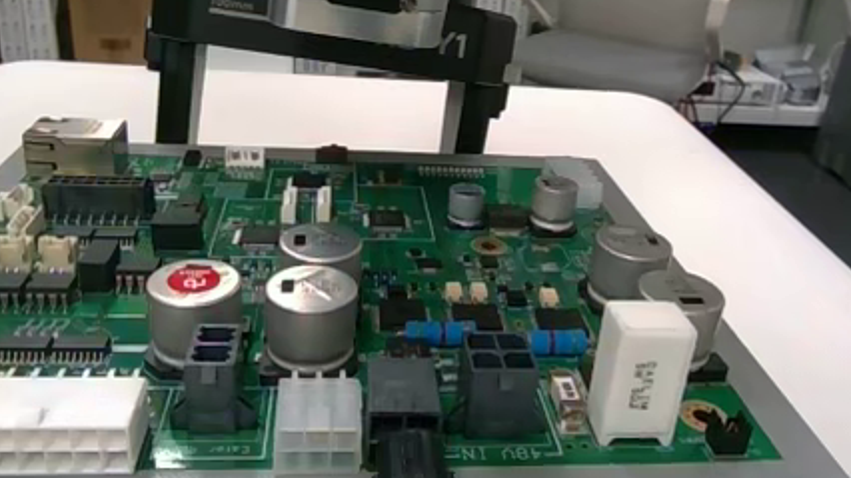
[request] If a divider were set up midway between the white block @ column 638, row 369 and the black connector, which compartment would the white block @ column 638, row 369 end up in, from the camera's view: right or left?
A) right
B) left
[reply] A)
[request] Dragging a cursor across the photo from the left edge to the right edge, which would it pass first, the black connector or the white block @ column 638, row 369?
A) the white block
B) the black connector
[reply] B)
